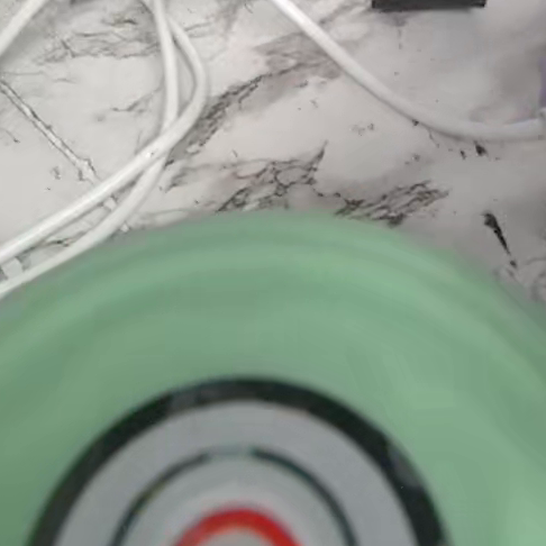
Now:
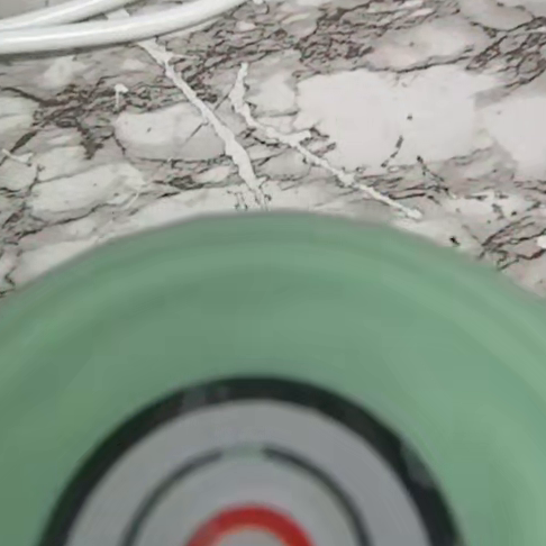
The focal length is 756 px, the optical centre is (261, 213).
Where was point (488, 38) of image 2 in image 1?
hidden
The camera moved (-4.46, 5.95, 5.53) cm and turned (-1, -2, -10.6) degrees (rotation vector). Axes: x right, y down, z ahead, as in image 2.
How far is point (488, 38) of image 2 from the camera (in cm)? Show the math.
In image 1: hidden, so can't triangulate
Estimated depth ≈ 24.8 cm
